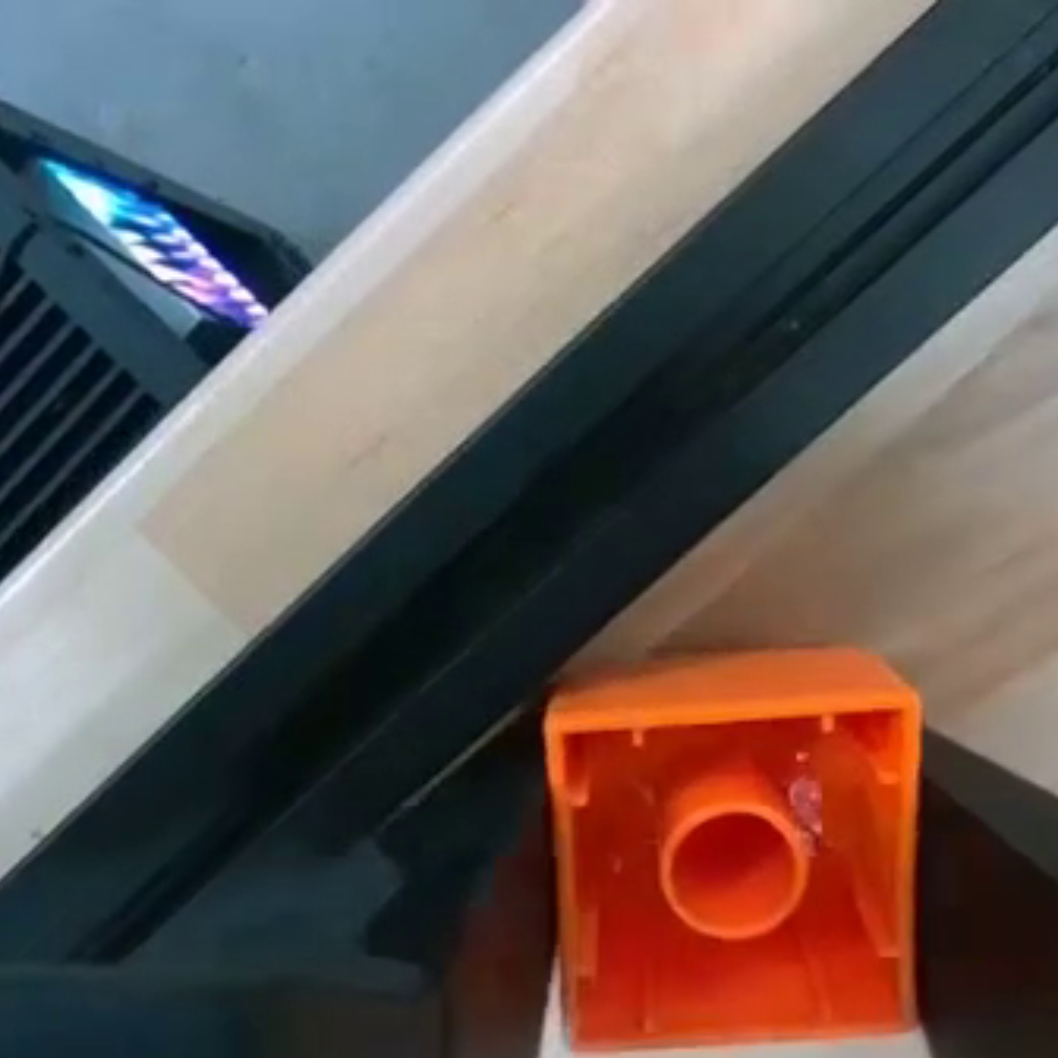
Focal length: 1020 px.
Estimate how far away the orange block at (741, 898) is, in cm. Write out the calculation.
Physical size ≈ 3.4 cm
Edge pixels: (728, 656), (750, 1040)
Size in pixels = √((750 - 728)² + (1040 - 656)²) = 385 px
Depth = focal length · physical size / size in pixels = 1020 · 3.4 / 385 = 9.0 cm
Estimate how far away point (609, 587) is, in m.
0.094
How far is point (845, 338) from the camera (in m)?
0.091
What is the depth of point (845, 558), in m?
0.104
